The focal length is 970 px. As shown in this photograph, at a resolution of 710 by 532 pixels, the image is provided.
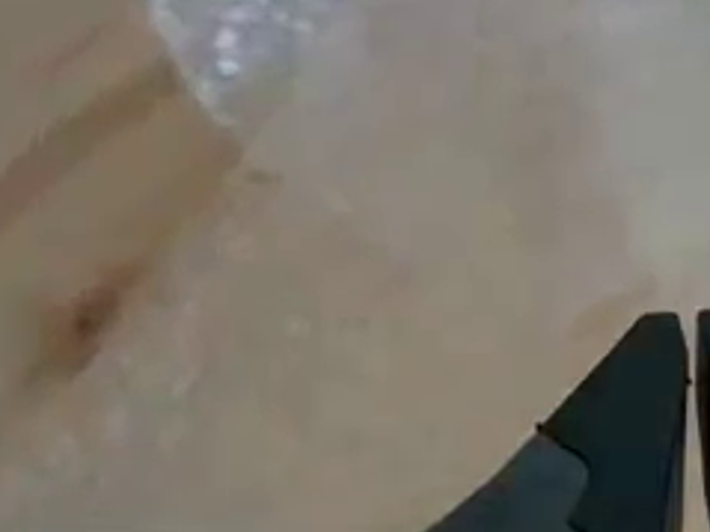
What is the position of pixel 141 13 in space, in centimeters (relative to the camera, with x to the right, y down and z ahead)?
(-4.4, -5.4, 21.4)

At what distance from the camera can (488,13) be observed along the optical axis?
228mm

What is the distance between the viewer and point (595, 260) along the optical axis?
198mm

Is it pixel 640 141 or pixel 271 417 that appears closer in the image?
pixel 271 417

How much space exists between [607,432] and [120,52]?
0.162 meters

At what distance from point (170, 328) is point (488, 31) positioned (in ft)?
0.333

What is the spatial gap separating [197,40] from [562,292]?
9.4 centimetres

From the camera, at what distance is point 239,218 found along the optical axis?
0.193 metres

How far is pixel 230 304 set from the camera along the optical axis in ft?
0.603

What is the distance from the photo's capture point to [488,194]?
202 millimetres

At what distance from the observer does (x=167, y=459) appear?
0.554ft

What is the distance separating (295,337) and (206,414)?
0.020 meters

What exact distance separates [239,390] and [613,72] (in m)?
0.116

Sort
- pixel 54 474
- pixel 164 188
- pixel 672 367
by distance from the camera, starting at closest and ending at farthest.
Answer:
pixel 672 367 < pixel 54 474 < pixel 164 188

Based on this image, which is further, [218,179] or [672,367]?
[218,179]

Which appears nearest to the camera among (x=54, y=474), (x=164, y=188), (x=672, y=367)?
(x=672, y=367)

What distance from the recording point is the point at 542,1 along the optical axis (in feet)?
0.762

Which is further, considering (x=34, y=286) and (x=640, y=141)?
(x=640, y=141)

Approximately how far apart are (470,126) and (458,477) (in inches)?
3.06

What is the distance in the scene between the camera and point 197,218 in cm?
19.2

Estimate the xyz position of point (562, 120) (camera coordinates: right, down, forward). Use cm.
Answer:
(4.7, -3.3, 21.5)

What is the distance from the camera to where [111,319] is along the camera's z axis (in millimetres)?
180

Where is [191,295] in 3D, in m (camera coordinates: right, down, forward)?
(-0.028, 0.005, 0.184)
